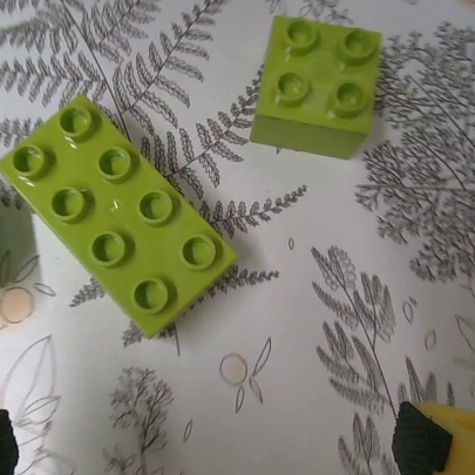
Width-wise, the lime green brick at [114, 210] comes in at 1.2in.
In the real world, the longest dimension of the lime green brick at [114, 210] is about 2.5in.
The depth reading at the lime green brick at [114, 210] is 4.7in.
